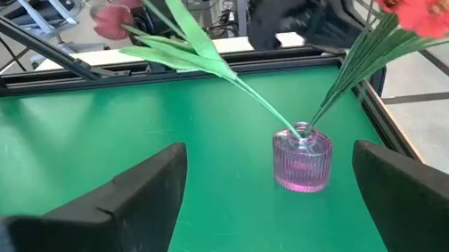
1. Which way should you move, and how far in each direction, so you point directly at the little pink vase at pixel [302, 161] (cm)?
5.9 cm right and 11.2 cm down.
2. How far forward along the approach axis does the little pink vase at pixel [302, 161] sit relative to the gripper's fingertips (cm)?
19.0 cm.
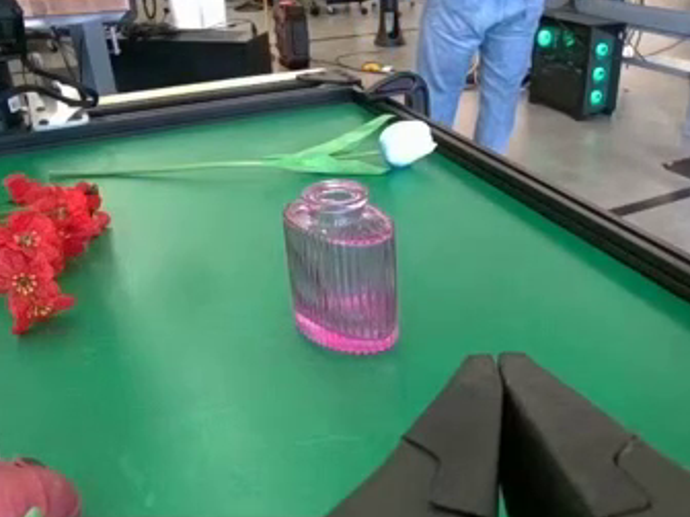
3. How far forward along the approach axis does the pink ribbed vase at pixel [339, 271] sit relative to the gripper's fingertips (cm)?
22.3 cm.
